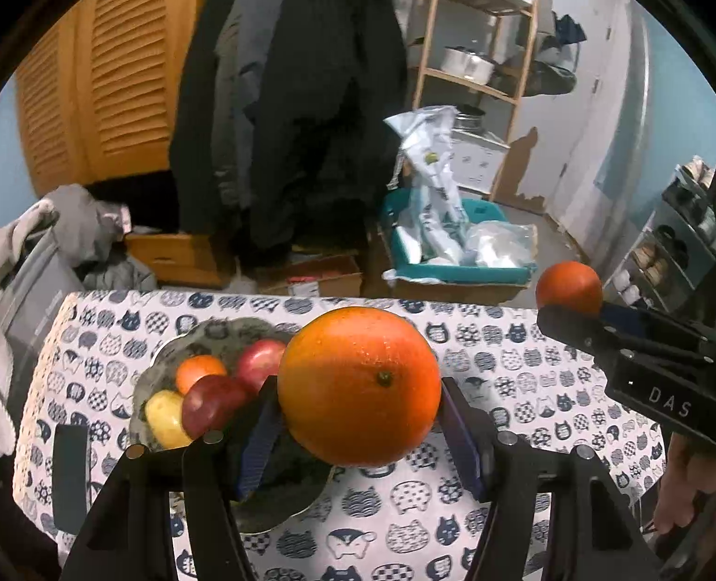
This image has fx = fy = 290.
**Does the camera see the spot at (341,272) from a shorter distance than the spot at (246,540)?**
no

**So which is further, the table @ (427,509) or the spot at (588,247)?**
the spot at (588,247)

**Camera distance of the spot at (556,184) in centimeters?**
152.3cm

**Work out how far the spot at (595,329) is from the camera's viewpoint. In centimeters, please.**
9.9cm

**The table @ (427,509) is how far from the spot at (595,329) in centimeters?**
24.0cm

